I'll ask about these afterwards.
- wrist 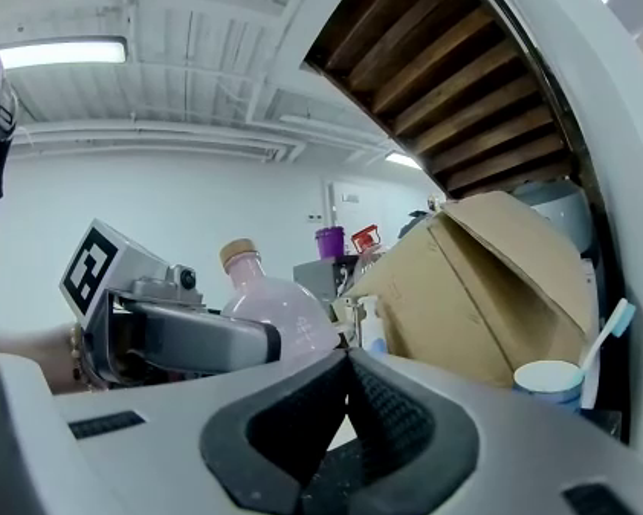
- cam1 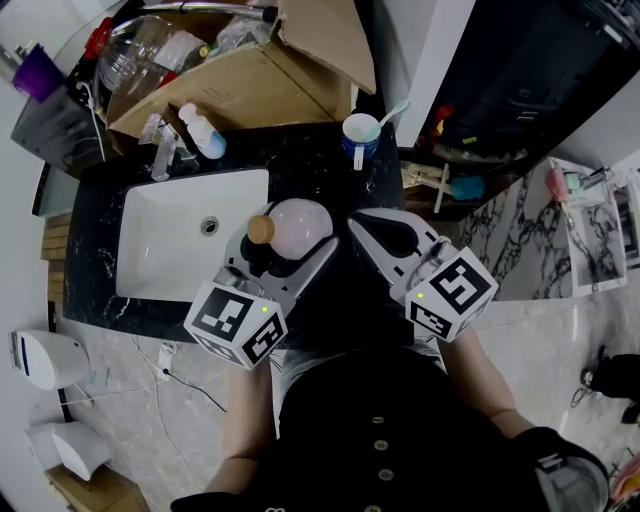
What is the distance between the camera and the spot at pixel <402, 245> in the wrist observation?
approx. 0.38 m
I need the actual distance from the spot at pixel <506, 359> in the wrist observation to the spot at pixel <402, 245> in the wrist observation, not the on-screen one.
approx. 0.25 m
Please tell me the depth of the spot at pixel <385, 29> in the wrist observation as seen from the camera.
approx. 1.16 m
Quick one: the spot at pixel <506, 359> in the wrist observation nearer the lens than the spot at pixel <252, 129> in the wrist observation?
yes
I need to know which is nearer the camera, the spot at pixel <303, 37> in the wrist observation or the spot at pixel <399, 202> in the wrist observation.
the spot at pixel <303, 37> in the wrist observation
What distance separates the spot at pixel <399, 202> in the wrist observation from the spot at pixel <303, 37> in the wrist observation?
approx. 2.97 m
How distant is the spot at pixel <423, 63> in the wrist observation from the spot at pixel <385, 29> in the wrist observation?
approx. 0.38 m
